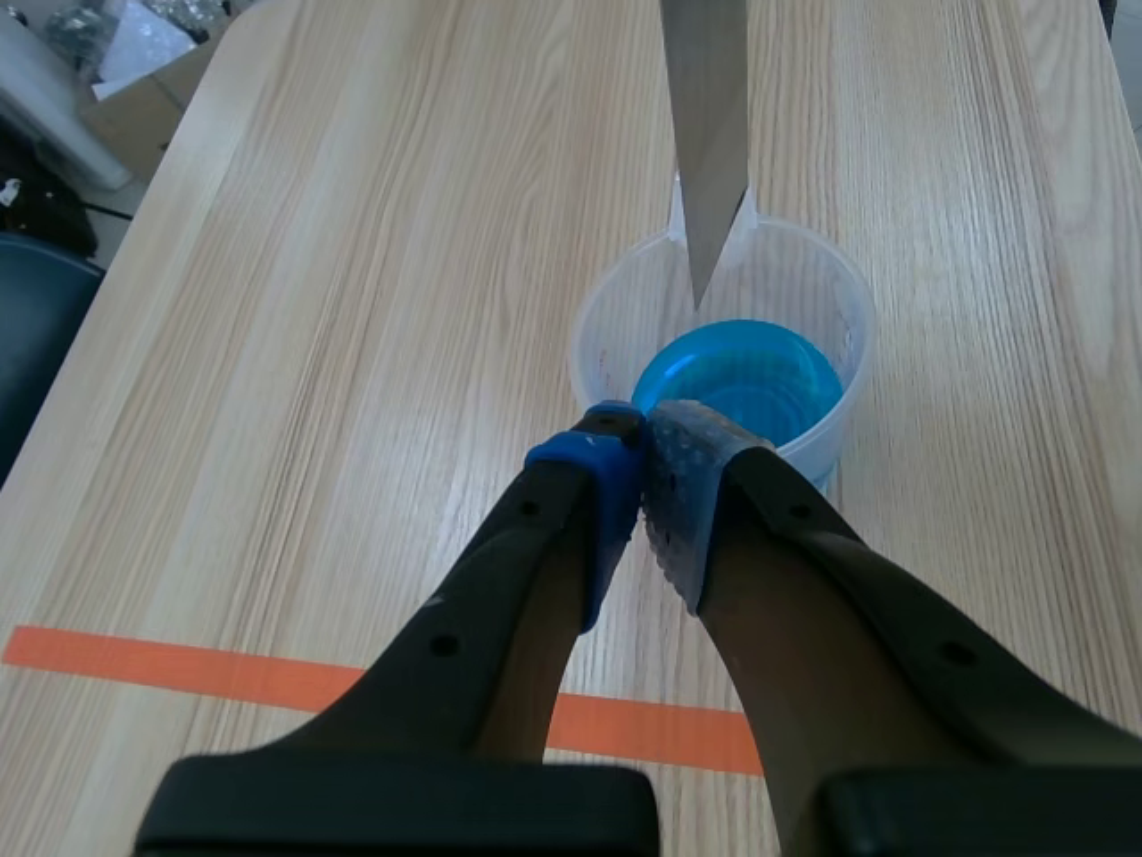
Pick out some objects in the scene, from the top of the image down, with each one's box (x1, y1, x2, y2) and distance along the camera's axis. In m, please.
- cardboard box: [79, 32, 221, 182], 1.843 m
- clear plastic cup: [567, 182, 876, 487], 0.266 m
- dark chair: [0, 232, 103, 486], 0.481 m

